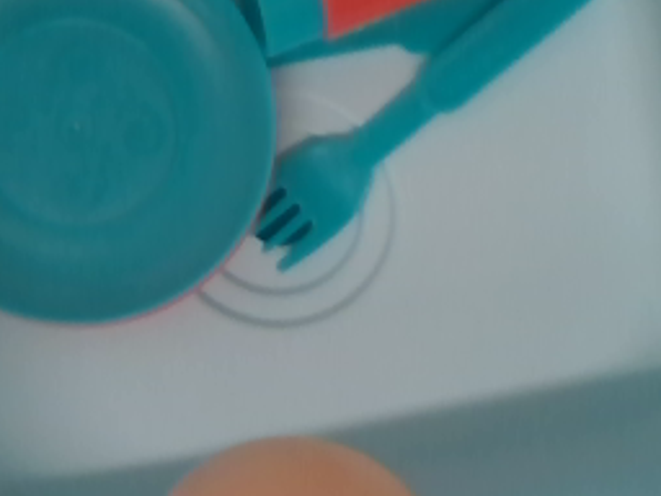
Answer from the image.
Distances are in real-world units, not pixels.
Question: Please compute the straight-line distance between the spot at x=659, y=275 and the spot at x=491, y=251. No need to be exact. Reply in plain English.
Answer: The distance is about 4 cm.

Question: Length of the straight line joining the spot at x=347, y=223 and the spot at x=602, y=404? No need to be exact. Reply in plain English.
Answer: Estimated: 8 cm.

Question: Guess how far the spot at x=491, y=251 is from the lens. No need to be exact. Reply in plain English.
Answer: I'd say 40 cm.

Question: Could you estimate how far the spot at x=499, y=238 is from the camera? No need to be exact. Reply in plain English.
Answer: Roughly 40 cm.

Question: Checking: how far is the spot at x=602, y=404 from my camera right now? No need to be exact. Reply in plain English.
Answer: I'd estimate 41 cm.

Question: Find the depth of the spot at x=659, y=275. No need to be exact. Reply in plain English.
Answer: Its depth is about 40 cm.

